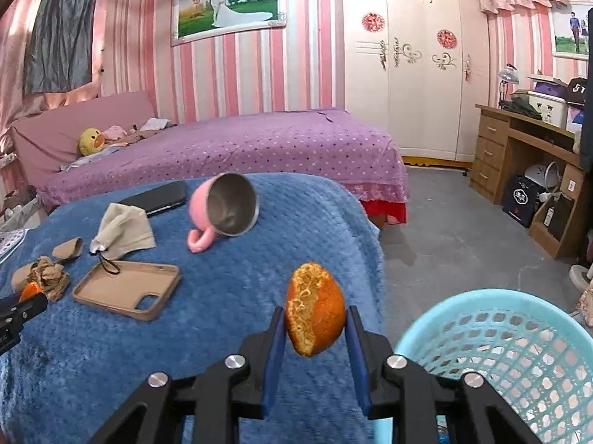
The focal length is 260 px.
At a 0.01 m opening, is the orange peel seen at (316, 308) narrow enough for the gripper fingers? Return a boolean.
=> false
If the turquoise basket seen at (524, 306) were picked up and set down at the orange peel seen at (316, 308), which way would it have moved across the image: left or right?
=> left
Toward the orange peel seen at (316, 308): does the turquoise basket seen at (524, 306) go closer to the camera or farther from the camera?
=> closer
